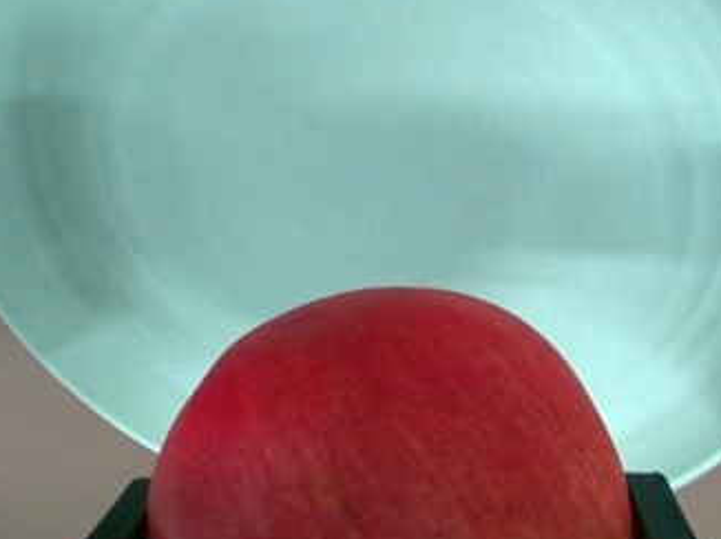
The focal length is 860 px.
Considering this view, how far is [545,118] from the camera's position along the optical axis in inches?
7.99

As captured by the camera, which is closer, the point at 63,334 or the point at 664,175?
the point at 664,175

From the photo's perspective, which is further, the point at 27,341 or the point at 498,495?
the point at 27,341

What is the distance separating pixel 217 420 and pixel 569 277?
0.424ft

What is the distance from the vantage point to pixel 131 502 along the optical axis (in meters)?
0.148

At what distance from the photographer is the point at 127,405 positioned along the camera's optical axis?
28.3 centimetres

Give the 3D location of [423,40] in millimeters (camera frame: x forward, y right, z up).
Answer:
(198, 15, 54)

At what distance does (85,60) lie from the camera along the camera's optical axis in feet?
0.725

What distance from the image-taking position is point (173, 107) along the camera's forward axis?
227 millimetres

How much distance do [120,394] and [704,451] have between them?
0.579 ft

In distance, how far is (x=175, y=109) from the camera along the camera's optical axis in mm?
228

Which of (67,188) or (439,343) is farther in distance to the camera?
(67,188)

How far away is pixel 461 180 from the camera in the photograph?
22.1 cm

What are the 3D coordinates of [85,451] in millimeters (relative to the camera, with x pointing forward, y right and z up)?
(349, -104, -69)

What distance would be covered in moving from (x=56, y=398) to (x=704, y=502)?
0.765 ft

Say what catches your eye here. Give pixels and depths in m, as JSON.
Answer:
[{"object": "green plate", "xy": [385, 129], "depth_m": 0.216}, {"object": "red pomegranate-like fruit", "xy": [390, 504], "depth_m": 0.114}]

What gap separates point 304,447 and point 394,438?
12mm

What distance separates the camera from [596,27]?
0.604 ft
